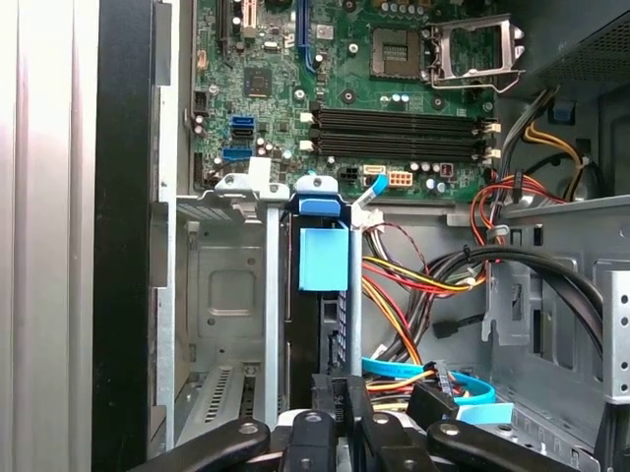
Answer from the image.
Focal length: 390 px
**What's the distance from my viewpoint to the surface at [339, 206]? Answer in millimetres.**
That's 160 mm.

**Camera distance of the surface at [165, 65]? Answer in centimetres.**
Maybe 14.5 cm.

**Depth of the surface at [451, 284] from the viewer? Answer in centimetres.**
26.1 cm.

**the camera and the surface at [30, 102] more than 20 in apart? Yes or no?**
no

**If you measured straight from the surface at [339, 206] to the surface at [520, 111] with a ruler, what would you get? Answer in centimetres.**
I get 26.1 cm.

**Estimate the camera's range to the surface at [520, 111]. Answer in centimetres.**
Somewhere near 33.3 cm.

